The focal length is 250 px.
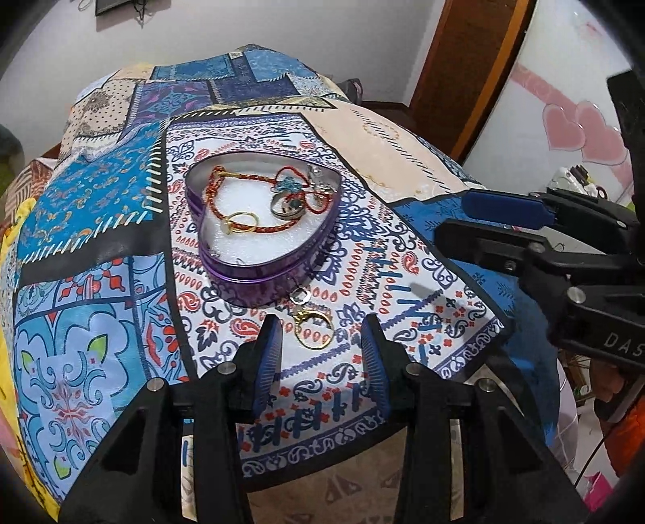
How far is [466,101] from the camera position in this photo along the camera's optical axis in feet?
4.193

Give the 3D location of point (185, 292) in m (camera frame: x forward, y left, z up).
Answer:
(0.128, 0.080, -0.019)

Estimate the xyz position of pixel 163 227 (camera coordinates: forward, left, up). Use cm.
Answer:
(15.4, 11.8, 2.3)

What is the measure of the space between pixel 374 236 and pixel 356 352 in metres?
0.080

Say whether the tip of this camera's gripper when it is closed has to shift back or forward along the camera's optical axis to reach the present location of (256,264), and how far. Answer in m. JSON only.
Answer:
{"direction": "back", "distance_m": 0.025}

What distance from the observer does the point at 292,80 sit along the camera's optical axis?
526mm

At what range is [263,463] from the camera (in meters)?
0.078

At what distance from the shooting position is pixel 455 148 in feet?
3.448

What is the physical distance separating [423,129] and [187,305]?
2208mm

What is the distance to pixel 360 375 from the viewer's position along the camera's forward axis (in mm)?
113

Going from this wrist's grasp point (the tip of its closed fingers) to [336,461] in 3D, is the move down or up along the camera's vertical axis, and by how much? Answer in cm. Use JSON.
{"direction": "down", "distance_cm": 5.2}

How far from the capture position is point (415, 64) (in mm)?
1515

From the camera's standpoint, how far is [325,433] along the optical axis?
0.302ft

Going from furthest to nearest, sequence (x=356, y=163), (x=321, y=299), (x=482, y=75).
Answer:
1. (x=482, y=75)
2. (x=356, y=163)
3. (x=321, y=299)

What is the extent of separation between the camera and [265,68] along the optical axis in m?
0.541

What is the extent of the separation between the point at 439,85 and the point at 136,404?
219.8 cm

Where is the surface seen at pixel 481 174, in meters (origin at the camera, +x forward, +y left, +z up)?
(0.995, -0.789, 0.423)

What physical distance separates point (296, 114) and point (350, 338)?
0.922ft

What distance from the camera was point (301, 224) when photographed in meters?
0.132

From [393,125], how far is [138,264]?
1.232 feet

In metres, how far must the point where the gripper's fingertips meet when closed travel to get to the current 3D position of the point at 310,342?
0.013

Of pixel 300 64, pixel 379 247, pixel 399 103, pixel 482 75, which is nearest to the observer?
pixel 379 247

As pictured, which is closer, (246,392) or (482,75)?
(246,392)

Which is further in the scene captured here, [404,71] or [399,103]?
[399,103]

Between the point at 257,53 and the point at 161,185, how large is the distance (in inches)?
27.65

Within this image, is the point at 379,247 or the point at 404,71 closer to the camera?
the point at 379,247

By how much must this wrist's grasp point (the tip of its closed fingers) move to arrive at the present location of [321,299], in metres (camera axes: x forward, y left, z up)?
(0.005, 0.001, 0.013)
